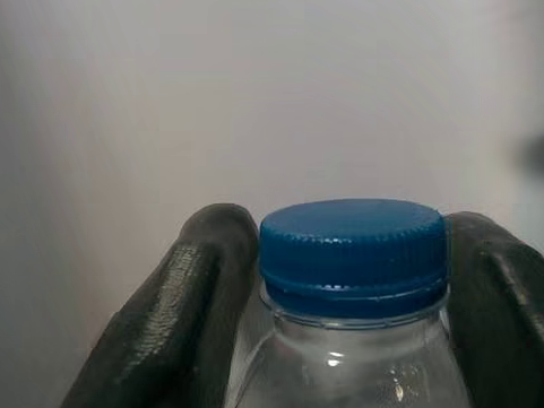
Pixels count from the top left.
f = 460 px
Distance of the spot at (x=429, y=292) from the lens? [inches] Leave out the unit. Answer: 2.8
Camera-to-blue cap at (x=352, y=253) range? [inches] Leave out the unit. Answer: 2.7
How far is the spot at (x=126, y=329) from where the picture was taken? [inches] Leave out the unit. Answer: 2.5
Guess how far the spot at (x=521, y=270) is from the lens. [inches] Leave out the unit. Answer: 2.6
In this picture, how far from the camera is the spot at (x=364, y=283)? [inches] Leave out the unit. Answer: 2.7
